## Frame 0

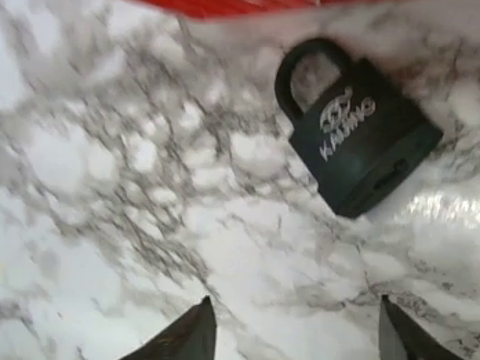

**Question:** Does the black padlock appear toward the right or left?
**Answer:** right

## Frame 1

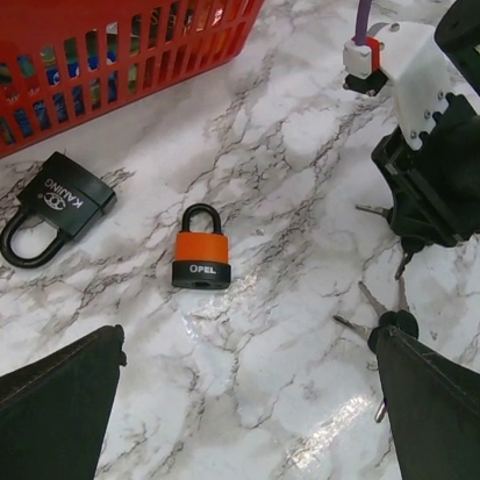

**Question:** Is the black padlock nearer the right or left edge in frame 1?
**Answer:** left

